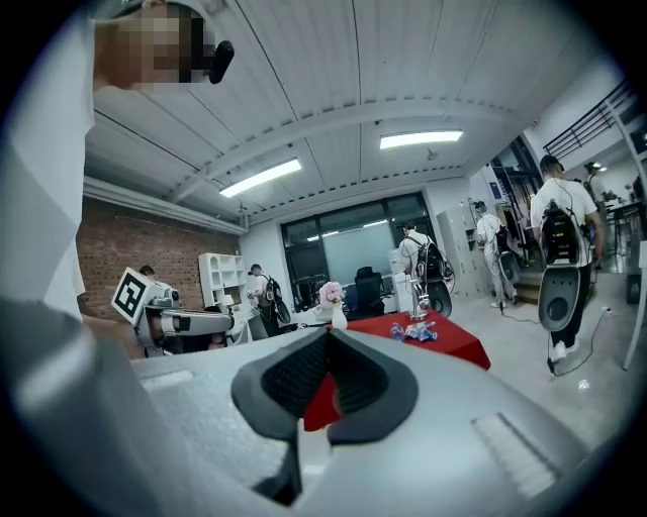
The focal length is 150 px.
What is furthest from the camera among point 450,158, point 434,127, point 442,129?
point 450,158

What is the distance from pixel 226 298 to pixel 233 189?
184.6cm

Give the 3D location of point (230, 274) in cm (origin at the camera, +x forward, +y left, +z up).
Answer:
(289.7, 201.1, -41.9)

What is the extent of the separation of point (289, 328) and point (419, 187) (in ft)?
14.04

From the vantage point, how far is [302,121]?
138.2cm

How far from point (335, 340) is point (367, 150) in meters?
2.73

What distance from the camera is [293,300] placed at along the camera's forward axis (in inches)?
143.66

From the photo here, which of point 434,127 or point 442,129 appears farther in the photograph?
point 434,127

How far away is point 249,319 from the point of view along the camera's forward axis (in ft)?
8.89

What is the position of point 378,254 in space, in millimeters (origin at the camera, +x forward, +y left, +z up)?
(3416, -1185, -17)

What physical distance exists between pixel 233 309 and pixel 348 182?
3.44 metres

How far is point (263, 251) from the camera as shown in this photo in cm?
344.4

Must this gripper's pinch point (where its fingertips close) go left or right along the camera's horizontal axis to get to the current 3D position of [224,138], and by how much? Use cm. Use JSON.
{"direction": "left", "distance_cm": 118.3}

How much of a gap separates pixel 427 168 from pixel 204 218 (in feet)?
15.04

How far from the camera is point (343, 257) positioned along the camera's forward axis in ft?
11.72

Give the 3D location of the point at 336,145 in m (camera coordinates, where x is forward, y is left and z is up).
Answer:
(1.930, -0.132, 1.556)

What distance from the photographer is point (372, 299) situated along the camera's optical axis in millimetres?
2429

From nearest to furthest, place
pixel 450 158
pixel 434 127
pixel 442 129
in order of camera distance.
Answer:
pixel 442 129 < pixel 434 127 < pixel 450 158

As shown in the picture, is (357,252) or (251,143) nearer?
(251,143)

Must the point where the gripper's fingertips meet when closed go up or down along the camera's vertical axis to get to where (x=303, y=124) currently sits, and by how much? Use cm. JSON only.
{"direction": "up", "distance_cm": 147.6}

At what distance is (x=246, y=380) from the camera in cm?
5.0

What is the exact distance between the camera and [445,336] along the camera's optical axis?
57.1 centimetres

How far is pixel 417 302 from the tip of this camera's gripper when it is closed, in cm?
102.4

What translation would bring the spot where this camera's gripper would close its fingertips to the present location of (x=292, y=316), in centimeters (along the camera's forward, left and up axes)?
(319.7, 77.3, -137.0)

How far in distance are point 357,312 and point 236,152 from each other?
2888 mm

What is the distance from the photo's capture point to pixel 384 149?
7.033 ft

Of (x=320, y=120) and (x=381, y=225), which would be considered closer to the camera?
(x=320, y=120)
